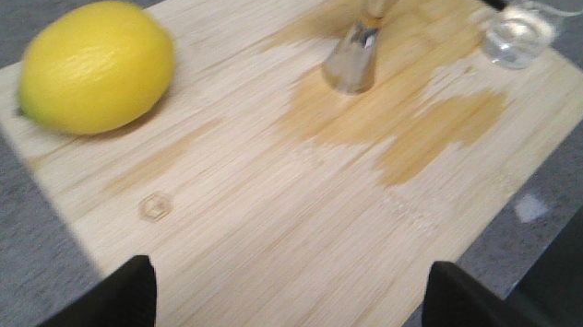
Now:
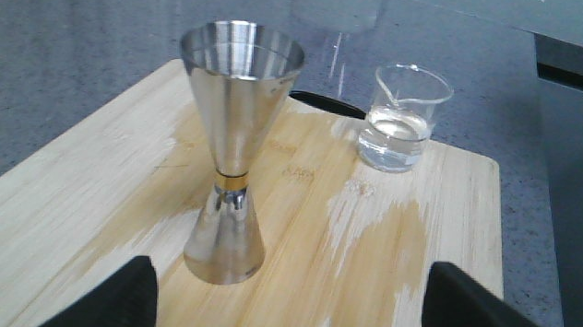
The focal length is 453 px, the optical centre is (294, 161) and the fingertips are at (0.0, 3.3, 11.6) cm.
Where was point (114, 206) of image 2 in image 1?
[292, 17]
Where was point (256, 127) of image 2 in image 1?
out of view
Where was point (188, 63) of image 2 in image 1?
out of view
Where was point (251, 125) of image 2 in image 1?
out of view
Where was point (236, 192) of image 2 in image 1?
[369, 29]
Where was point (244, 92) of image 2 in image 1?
out of view
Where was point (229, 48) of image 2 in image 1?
out of view
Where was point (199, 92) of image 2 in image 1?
out of view
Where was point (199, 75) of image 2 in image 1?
out of view
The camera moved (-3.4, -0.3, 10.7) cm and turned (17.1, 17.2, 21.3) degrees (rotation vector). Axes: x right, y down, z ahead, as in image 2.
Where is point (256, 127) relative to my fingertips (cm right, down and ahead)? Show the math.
In image 1: out of view, so can't triangulate
Depth ≈ 17.3 cm
Right of the camera = (x − centre x) × depth ÷ focal length = (256 − 294) × 17.3 ÷ 453 = -1.5 cm
Down from the camera = (y − centre y) × depth ÷ focal length = (127 − 161) × 17.3 ÷ 453 = -1.3 cm
Offset = (right, down, depth) − fingertips = (-1.5, -1.3, 17.3) − (0.0, 3.3, 11.6) = (-1.5, -4.6, 5.7) cm
If I closed now, would that point be between the fingertips? no
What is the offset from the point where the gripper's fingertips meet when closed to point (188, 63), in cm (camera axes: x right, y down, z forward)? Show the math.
In image 1: out of view, so can't triangulate
Depth ≈ 15.7 cm
Right of the camera = (x − centre x) × depth ÷ focal length = (188 − 294) × 15.7 ÷ 453 = -3.7 cm
Down from the camera = (y − centre y) × depth ÷ focal length = (63 − 161) × 15.7 ÷ 453 = -3.4 cm
Offset = (right, down, depth) − fingertips = (-3.7, -3.4, 15.7) − (0.0, 3.3, 11.6) = (-3.7, -6.7, 4.1) cm
If I closed now, would that point be between the fingertips? no
